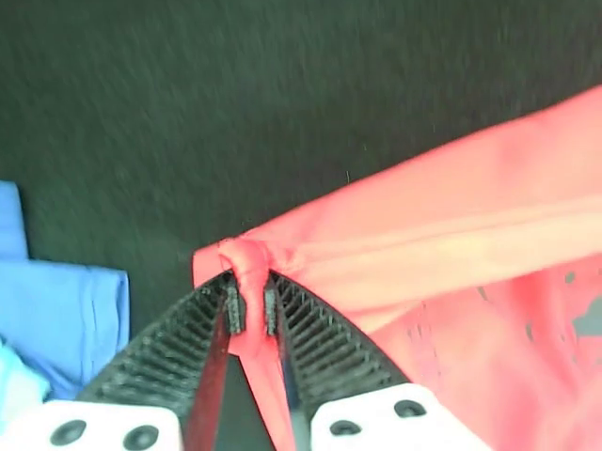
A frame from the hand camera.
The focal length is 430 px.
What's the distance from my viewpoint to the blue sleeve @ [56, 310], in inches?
Around 7.8 in
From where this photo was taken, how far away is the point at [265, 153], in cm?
Around 18.5 cm
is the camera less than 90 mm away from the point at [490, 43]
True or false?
False
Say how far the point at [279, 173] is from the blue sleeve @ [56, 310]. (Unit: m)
Around 0.121 m
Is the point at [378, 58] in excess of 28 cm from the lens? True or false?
False
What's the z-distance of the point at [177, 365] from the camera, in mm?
Around 90 mm
